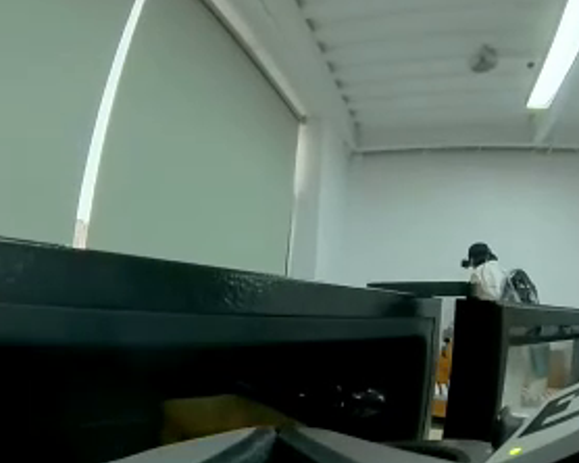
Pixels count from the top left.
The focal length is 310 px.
Along the viewing direction, how far away is pixel (296, 124)?
1) 2.72 m 2) 0.38 m 3) 0.73 m 4) 1.41 m
1)
Which of pixel (446, 192) and pixel (228, 105) is at the greater distance from the camera?
1) pixel (228, 105) 2) pixel (446, 192)
2)
I want to know how far pixel (384, 11) is from the camera.
1) 1.92 m 2) 2.73 m
1)
Is pixel (492, 94) less than 1.5 m out from the lens?
1) No 2) Yes
1)
please estimate depth for pixel (259, 261)
1) 3.27 m 2) 2.11 m
2)
Please compute the straight-line distance between pixel (259, 261) and pixel (228, 105).
1) 1.99 m 2) 1.01 m
2)
